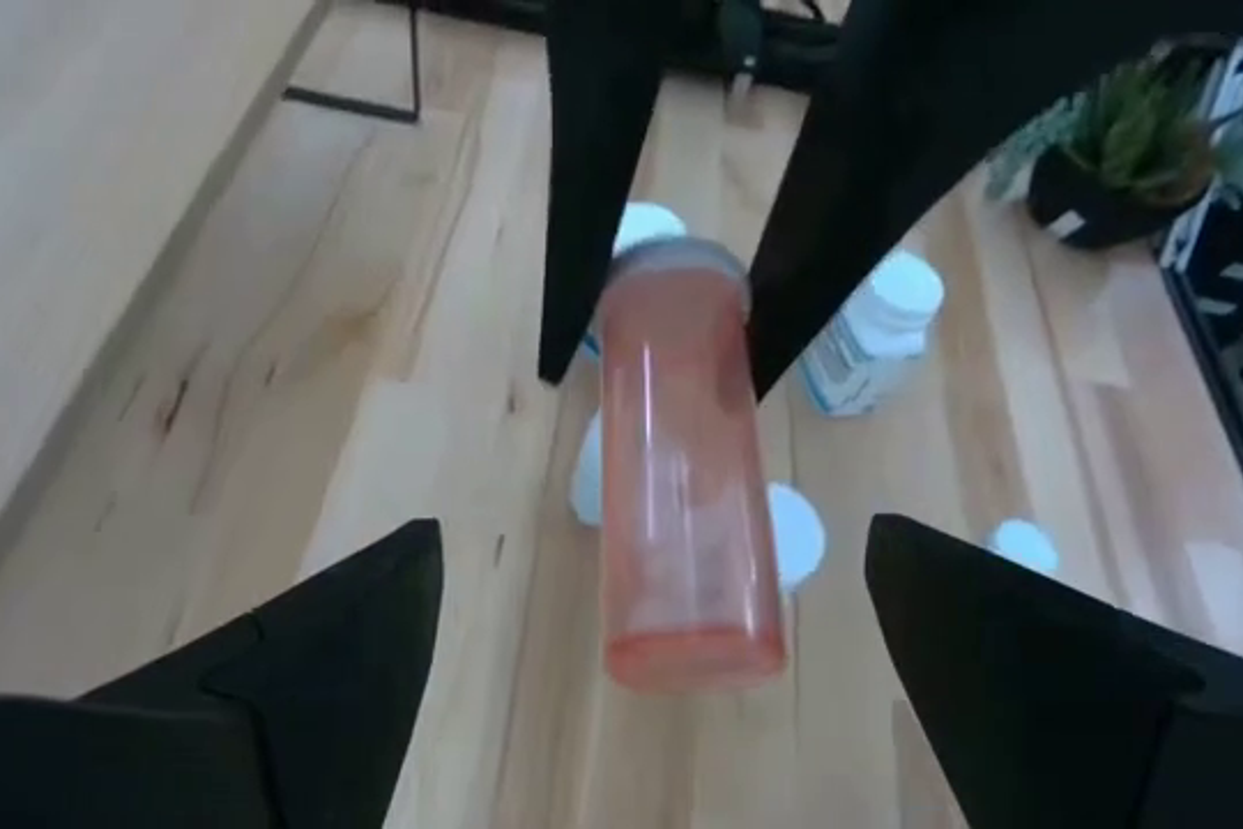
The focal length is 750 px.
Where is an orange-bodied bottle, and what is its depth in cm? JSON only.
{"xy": [689, 576], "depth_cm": 9.2}
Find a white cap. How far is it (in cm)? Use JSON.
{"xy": [792, 514], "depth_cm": 27.2}
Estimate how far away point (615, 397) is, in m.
0.109
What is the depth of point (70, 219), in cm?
21.4
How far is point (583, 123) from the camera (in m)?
0.095
